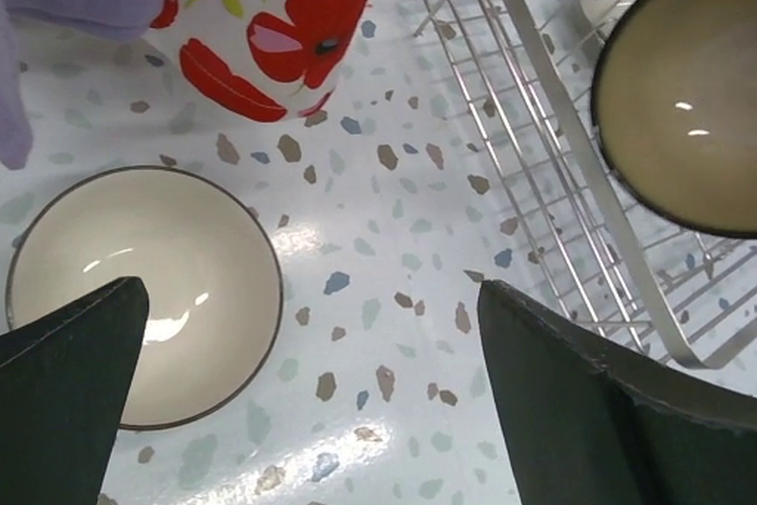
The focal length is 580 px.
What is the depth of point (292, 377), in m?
0.32
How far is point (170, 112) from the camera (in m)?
0.34
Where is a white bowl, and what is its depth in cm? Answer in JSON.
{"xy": [161, 226], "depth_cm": 29.5}
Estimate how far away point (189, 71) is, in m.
0.26
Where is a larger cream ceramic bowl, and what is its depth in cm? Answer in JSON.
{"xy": [698, 86], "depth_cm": 27.4}
